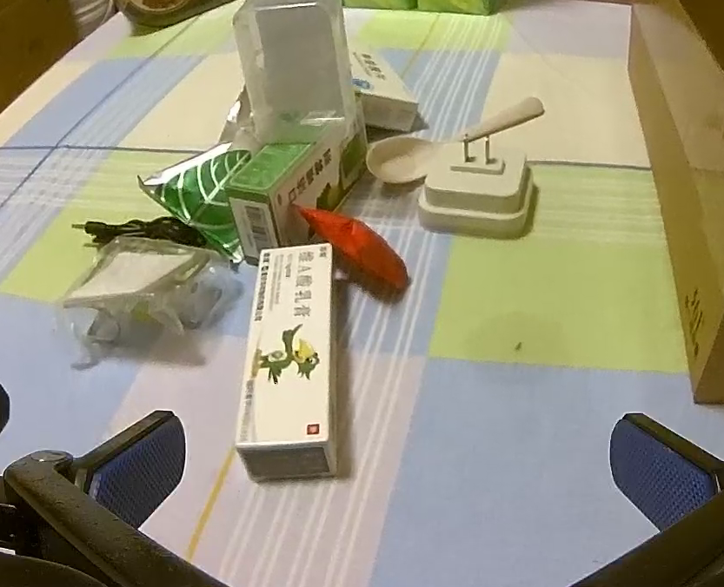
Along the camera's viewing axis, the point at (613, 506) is 23.8 centimeters out.
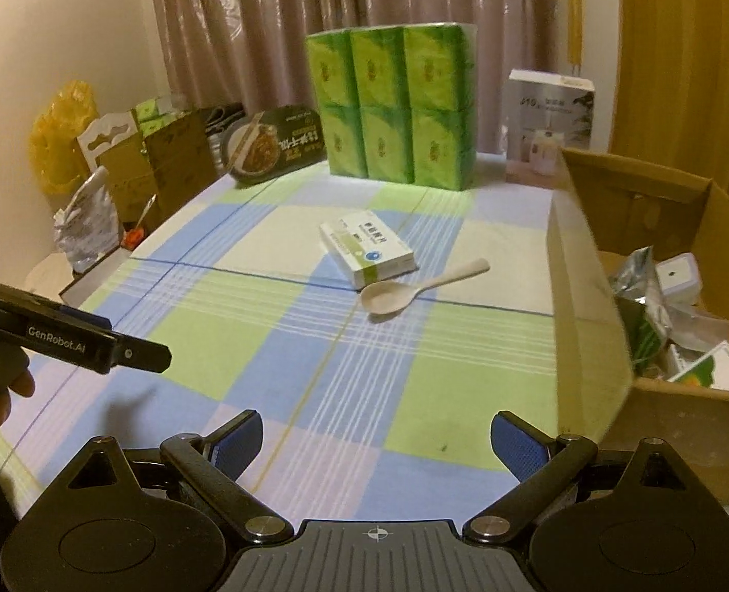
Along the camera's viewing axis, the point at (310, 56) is 52.4 centimeters out.
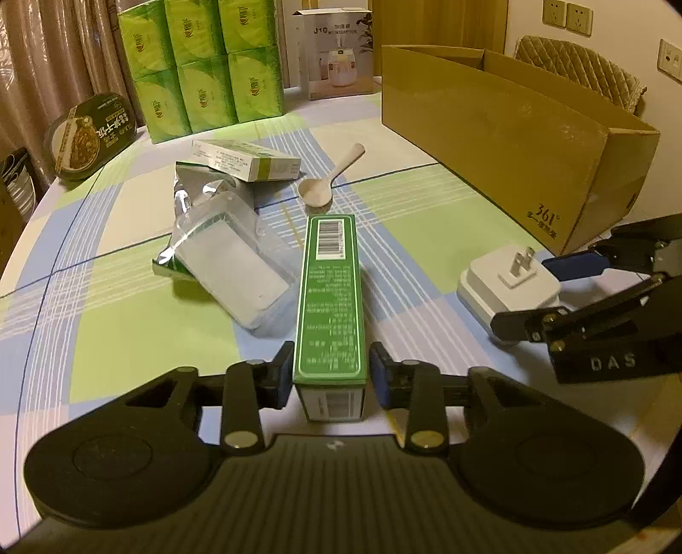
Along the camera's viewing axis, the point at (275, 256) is 23.2 centimeters out.
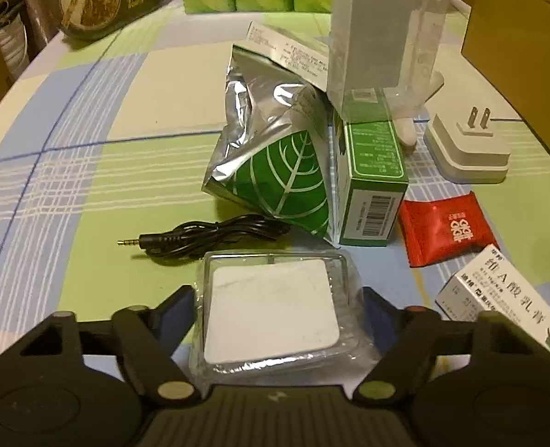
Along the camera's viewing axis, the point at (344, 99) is 17.3 centimeters out.
